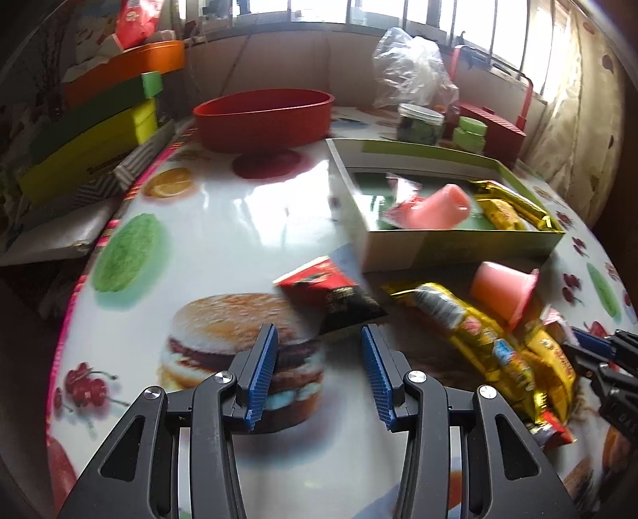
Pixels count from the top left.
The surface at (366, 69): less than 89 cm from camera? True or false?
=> true
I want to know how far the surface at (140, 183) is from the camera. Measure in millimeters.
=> About 243 mm.
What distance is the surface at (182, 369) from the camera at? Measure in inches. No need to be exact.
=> It's roughly 5 in from the lens.
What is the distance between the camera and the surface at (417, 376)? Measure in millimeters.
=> Around 77 mm.
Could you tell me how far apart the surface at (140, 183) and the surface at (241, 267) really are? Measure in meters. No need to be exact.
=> Looks like 0.22 m.
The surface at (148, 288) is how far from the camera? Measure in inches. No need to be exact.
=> The camera is 6 in from the surface at (148, 288).
